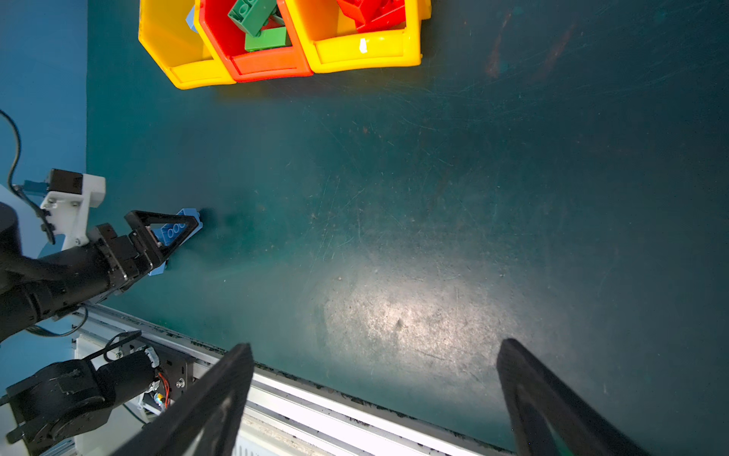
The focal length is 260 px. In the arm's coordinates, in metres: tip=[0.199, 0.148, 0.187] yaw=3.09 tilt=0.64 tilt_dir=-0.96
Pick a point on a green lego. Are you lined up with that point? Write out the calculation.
Green lego: pixel (249, 22)
Where the gripper would land if lowered straight down: (435, 272)
Gap right in the picture ≈ -0.192 m
Gap up in the picture ≈ 0.256 m
Picture right, in the arm's axes = (cos(yaw), sin(yaw)) = (cos(3.09), sin(3.09)) = (-0.999, 0.052)
Picture up, in the arm's axes = (-sin(yaw), cos(yaw)) = (-0.052, -0.999)
Move = gap right · picture right + gap up · picture up = -0.192 · (-0.999, 0.052) + 0.256 · (-0.052, -0.999) = (0.178, -0.266) m
New position = tip + move = (0.199, 0.148) + (0.178, -0.266) = (0.377, -0.118) m
Distance to move = √(0.178² + (-0.266)²) = 0.320 m
Lined up (within 0.02 m)? 0.320 ≥ 0.02, so no
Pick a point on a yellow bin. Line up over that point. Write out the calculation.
Yellow bin: pixel (338, 49)
Where the gripper would land if lowered straight down: (435, 272)
Gap right in the picture ≈ -0.084 m
Gap up in the picture ≈ 0.205 m
Picture right, in the arm's axes = (cos(yaw), sin(yaw)) = (cos(3.09), sin(3.09)) = (-0.999, 0.052)
Picture up, in the arm's axes = (-sin(yaw), cos(yaw)) = (-0.052, -0.999)
Move = gap right · picture right + gap up · picture up = -0.084 · (-0.999, 0.052) + 0.205 · (-0.052, -0.999) = (0.073, -0.209) m
New position = tip + move = (0.199, 0.148) + (0.073, -0.209) = (0.272, -0.061) m
Distance to move = √(0.073² + (-0.209)²) = 0.221 m
Lined up to begin with (within 0.02 m)? 0.221 ≥ 0.02, so no
